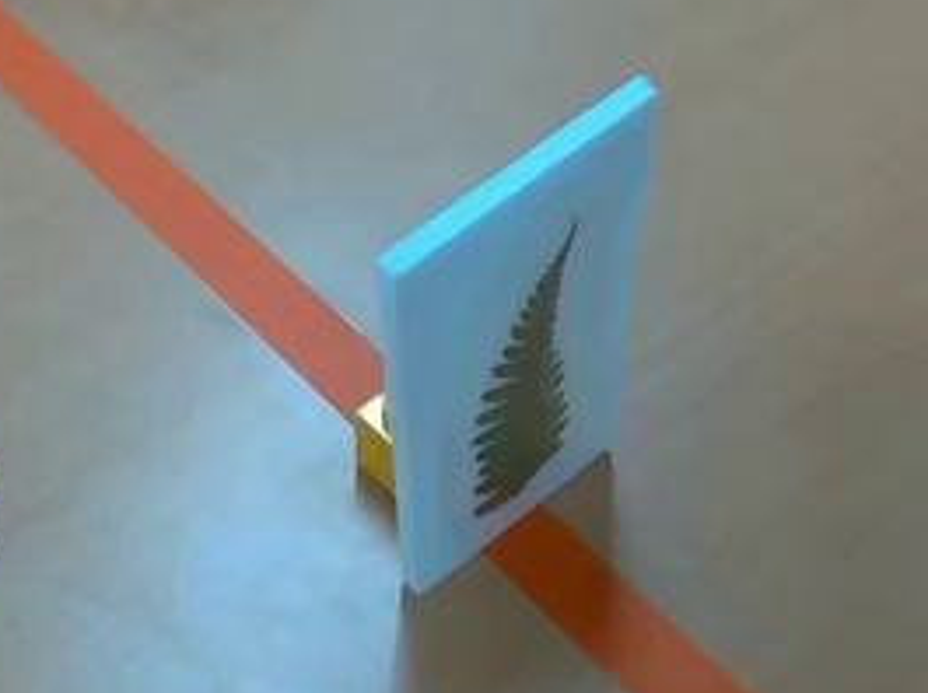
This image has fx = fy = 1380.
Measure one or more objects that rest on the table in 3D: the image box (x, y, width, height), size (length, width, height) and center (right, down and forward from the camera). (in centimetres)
white rectangular card: [378, 80, 280, 512], [6.9, 2.2, 9.6], [1.2, 0.6, 27.9] cm

